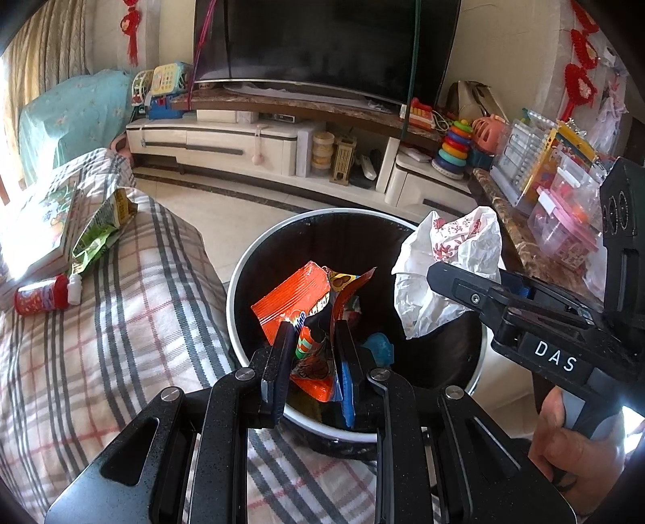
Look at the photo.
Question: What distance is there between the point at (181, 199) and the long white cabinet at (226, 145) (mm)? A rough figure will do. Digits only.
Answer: 342

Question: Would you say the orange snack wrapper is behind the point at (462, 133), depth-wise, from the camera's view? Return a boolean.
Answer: False

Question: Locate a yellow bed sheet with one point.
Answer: Not visible.

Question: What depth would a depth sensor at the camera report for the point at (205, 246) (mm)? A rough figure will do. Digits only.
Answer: 902

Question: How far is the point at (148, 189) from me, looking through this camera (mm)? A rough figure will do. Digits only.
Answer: 1108

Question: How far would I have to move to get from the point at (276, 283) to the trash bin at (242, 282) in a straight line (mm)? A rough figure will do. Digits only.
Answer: 52

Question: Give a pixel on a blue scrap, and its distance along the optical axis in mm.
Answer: (379, 347), 249 mm

